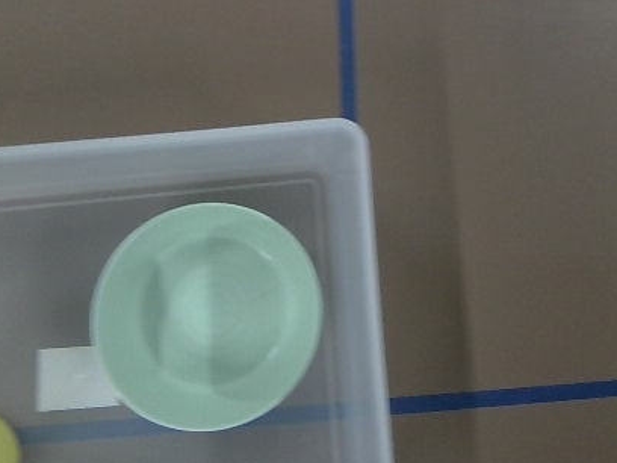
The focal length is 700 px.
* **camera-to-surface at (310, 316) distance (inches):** 15.6
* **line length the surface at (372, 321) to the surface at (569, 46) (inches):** 9.5
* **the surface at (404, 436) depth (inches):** 16.8
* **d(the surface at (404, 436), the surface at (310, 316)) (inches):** 3.9
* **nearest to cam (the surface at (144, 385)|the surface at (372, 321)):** surface at (372, 321)
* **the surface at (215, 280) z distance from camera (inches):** 16.7
